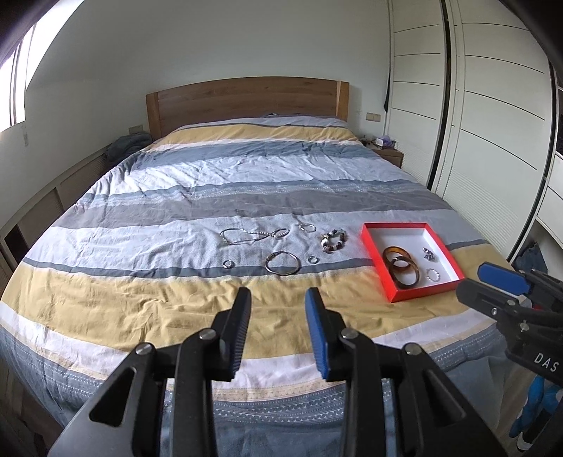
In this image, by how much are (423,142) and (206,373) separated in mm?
2007

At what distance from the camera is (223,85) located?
1489 mm

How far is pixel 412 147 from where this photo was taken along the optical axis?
1551 mm

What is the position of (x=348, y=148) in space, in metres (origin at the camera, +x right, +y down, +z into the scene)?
(0.448, -0.564, 1.258)

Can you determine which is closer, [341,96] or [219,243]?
[219,243]

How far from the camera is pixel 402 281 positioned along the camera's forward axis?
39.2cm

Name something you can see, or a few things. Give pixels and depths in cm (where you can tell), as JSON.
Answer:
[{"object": "thin hoop", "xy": [307, 227]}, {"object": "chain", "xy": [253, 235]}, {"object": "bed", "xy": [197, 197], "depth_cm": 67.4}, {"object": "silver bangle", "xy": [283, 263]}, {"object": "wooden headboard", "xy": [246, 102], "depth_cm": 160.8}, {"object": "bead bracelet", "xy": [333, 241]}]

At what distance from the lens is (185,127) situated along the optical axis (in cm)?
142.7

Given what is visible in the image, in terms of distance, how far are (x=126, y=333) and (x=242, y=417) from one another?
242 millimetres

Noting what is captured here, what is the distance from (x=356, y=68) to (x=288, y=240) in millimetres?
2052

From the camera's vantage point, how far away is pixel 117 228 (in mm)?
522

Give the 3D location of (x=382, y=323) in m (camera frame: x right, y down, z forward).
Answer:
(0.177, 0.149, 0.317)

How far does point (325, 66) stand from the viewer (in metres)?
1.50

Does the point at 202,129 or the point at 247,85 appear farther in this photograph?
the point at 247,85

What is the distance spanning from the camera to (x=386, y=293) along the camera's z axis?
37.0 centimetres

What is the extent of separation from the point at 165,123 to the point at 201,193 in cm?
148.4

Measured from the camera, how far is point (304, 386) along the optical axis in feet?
0.77

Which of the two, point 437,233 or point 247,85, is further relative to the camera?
point 247,85
